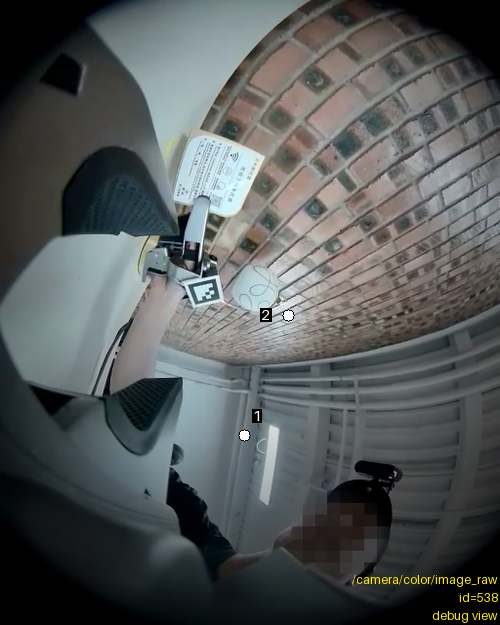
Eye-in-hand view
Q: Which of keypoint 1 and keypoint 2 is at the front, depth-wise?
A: keypoint 2
